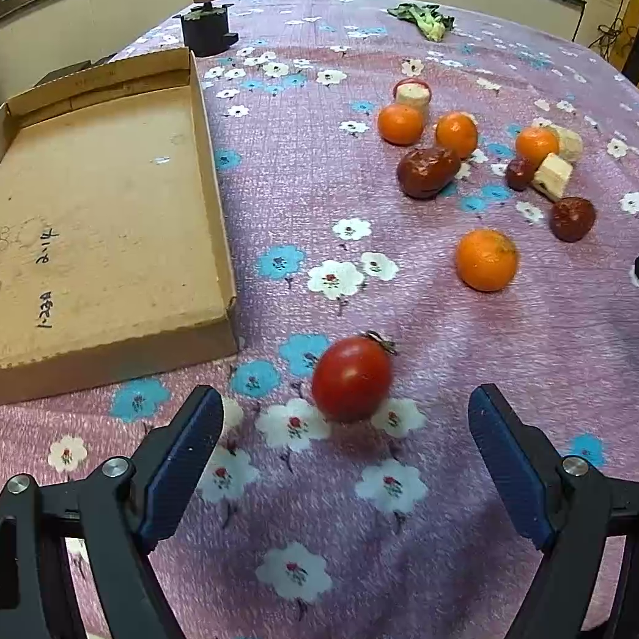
(1) Which direction, right or left, gets the empty cardboard tray at (76, 230) over to the red tomato at (353, 377)?
1. right
2. left
Solution: 1
(2) If the red tomato at (353, 377) is your reference, is the empty cardboard tray at (76, 230) up or down in this image?
1. down
2. up
Solution: 2
(3) Quick check: is the red tomato at (353, 377) more than 70 millimetres wide?
1. Yes
2. No
Solution: 2
